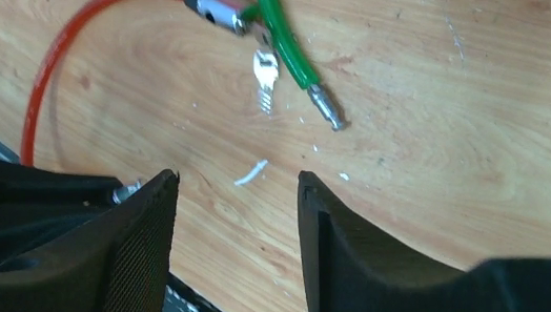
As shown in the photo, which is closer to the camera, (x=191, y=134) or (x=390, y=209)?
(x=390, y=209)

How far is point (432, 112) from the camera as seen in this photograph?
0.838ft

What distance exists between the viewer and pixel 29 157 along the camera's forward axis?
0.476 m

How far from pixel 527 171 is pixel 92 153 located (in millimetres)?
356

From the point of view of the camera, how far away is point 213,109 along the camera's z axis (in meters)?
0.340

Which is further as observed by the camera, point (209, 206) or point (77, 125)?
point (77, 125)

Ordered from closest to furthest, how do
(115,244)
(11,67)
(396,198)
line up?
(115,244) < (396,198) < (11,67)

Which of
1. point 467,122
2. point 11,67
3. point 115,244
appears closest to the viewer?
point 115,244

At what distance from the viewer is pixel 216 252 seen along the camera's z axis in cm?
34.9

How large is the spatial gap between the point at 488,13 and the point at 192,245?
10.29 inches

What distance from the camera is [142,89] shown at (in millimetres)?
380

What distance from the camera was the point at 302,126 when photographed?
300mm

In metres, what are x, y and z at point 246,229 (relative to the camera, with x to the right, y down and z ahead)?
(-0.021, 0.053, 0.332)

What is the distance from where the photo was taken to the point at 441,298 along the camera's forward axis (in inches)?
1.68

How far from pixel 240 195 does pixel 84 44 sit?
0.738ft

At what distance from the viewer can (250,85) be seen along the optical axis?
1.049 feet

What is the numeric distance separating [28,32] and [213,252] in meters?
0.326

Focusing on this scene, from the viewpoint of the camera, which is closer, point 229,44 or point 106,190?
point 106,190

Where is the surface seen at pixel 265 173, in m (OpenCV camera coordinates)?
(-0.007, 0.012, 0.319)

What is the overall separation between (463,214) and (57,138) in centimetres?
38.5

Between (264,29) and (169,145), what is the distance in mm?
126

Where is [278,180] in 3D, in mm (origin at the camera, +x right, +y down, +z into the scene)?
(1, 16, 314)

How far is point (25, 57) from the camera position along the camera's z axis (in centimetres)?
47.6
